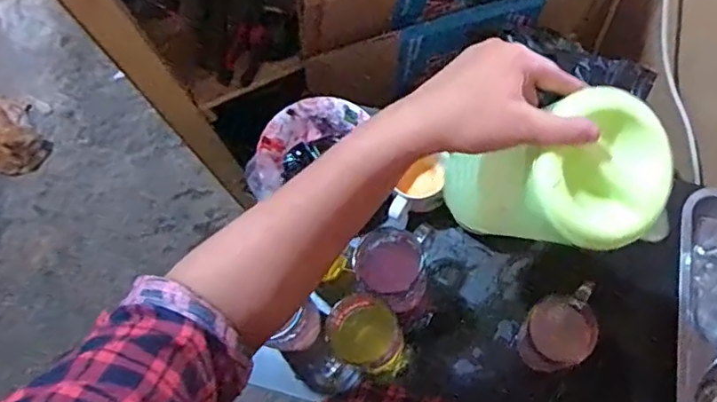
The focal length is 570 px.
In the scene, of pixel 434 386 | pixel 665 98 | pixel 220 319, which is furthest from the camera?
pixel 665 98

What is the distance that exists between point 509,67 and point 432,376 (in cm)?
42.9

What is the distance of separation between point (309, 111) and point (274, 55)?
0.565 feet

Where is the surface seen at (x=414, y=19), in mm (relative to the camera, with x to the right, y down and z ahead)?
(91, -270, 864)

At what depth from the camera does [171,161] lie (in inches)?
71.24

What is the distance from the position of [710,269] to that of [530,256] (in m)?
0.23

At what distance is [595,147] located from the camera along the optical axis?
36.1cm

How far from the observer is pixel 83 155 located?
72.20 inches

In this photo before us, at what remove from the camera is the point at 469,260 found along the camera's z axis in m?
0.71

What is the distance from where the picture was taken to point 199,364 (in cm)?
35.7

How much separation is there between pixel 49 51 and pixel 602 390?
6.703ft

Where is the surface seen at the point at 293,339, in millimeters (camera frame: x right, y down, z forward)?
(-65, 152, 629)

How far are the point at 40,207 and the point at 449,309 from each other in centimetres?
153.9

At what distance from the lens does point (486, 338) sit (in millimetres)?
674

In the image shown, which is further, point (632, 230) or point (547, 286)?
point (547, 286)

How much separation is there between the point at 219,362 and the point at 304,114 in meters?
0.45

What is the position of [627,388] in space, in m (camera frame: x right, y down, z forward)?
(0.316, 0.219, 0.610)

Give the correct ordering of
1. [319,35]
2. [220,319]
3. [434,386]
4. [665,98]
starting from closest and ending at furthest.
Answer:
[220,319]
[434,386]
[319,35]
[665,98]

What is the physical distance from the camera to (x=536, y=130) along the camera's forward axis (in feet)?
1.14

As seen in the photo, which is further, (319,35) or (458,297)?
(319,35)

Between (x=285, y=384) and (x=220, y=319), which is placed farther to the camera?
(x=285, y=384)

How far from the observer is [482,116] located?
35.4 centimetres

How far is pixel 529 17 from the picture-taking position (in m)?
0.91
